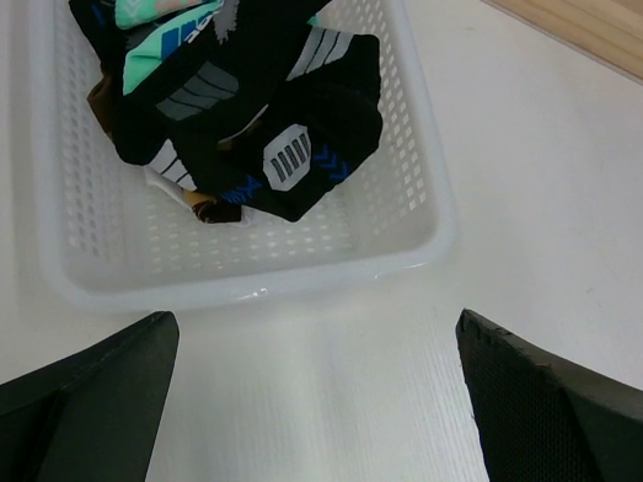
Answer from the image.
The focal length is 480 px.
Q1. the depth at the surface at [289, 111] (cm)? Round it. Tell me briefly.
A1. The depth is 35cm.

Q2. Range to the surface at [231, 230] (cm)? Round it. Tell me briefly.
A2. Roughly 40cm from the viewpoint.

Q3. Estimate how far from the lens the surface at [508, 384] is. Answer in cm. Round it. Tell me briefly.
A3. I'd estimate 11cm.

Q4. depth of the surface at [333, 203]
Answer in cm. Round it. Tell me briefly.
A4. Around 42cm.

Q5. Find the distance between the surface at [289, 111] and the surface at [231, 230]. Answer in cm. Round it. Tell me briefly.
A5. 11cm

